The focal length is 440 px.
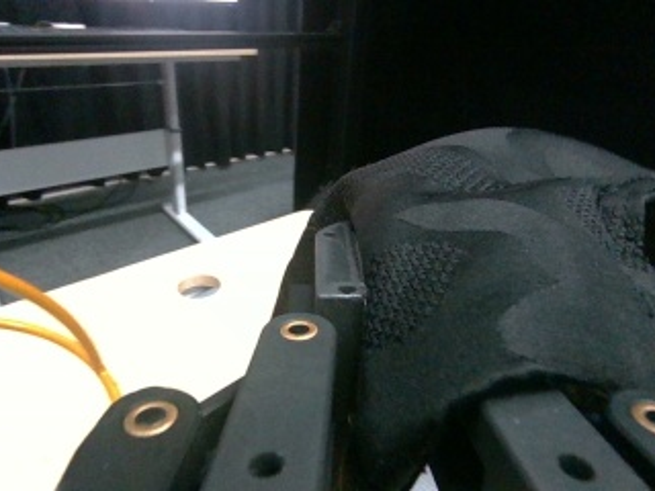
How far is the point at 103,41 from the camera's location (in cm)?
99.4

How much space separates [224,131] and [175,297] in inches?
78.44

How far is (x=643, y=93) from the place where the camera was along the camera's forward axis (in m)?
0.822

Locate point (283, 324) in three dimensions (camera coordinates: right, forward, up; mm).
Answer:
(-7, 74, -13)

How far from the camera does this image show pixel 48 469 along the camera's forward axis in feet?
0.983

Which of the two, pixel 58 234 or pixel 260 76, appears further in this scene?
pixel 260 76

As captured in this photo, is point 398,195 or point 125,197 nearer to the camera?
point 398,195

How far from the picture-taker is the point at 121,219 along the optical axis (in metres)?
1.874

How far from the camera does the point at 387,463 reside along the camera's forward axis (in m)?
0.069

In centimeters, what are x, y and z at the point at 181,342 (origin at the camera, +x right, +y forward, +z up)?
(-14.0, 41.9, -9.3)

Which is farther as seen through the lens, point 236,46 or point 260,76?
point 260,76

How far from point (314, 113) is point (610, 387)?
1501mm

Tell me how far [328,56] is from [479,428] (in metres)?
1.462

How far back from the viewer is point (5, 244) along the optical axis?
162.9cm

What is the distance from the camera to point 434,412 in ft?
0.214

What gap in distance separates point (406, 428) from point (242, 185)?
2.298 metres

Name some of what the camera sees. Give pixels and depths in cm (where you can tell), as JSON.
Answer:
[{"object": "yellow cable", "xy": [29, 330]}, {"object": "fabric", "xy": [520, 269], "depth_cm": 7.3}]

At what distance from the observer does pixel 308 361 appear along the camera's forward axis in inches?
2.59
